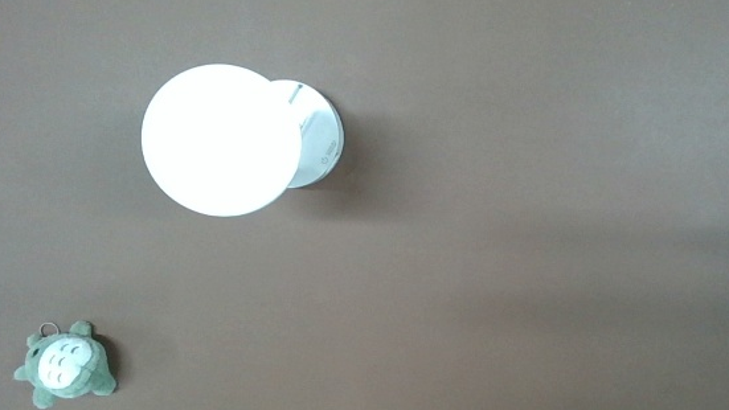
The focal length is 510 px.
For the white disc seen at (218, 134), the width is 11.1 cm.
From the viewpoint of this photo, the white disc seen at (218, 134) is 36.6 cm away.
